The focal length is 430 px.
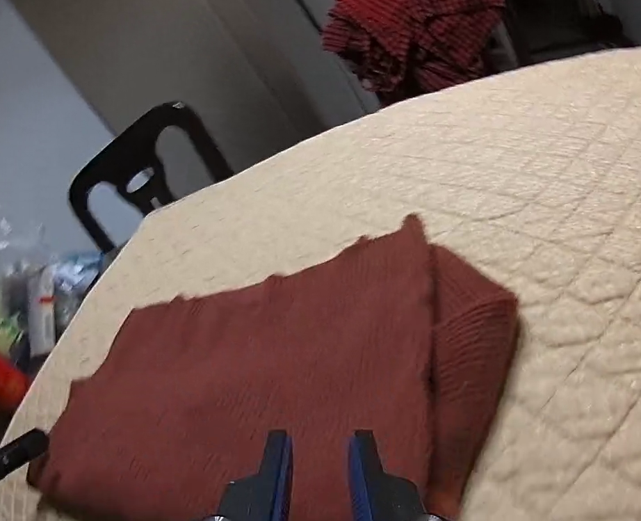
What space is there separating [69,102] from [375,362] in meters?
1.380

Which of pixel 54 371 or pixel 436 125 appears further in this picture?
pixel 54 371

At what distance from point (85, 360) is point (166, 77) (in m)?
0.938

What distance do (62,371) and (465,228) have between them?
49.0 centimetres

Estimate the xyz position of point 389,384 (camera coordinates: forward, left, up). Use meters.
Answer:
(0.166, -0.028, -0.049)

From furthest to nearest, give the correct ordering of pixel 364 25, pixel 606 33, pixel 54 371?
pixel 606 33 > pixel 364 25 > pixel 54 371

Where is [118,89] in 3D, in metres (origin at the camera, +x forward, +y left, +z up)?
(1.153, 0.605, 0.554)

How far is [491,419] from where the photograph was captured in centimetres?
15.3

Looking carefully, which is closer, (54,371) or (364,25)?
(54,371)

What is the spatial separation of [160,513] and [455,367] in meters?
0.153

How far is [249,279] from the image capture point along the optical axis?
0.359 m

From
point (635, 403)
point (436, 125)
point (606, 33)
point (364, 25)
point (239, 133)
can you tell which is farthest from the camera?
point (606, 33)

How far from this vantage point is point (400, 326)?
0.190 m

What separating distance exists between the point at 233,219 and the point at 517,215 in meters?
0.339

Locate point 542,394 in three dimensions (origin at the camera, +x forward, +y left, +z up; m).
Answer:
(0.150, -0.090, -0.050)

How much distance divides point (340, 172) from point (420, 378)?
0.309 metres

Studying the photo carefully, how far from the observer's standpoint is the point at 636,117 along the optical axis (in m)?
0.257

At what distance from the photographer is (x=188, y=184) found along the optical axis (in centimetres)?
97.1

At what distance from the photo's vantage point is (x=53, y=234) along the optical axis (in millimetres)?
1051

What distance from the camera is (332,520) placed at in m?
0.129

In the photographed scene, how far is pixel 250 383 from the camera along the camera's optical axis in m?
0.216

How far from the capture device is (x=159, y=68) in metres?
1.088

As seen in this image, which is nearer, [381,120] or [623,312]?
[623,312]
